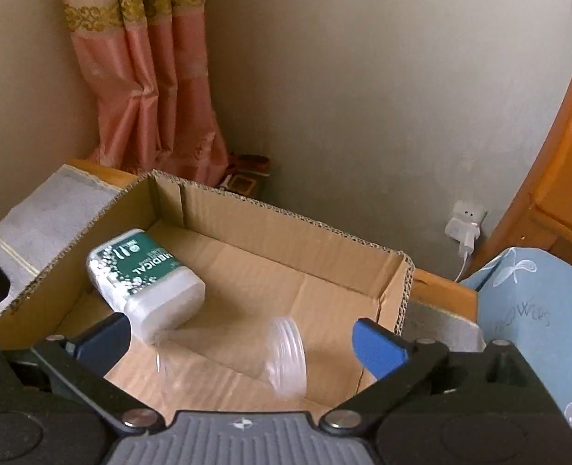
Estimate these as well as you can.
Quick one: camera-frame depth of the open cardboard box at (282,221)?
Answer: Roughly 11.5 inches.
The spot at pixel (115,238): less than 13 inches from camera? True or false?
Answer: True.
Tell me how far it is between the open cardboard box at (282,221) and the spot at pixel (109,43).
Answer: Roughly 17.1 inches.
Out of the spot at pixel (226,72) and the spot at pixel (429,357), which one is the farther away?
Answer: The spot at pixel (226,72).
